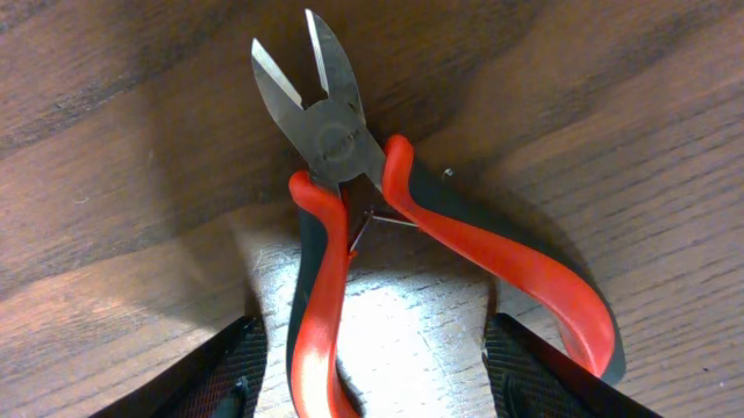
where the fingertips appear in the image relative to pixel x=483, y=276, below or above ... Below.
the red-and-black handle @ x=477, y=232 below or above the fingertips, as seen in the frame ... Above.
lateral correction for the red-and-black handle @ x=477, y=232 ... Right.
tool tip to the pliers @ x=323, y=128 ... 5.6 cm.
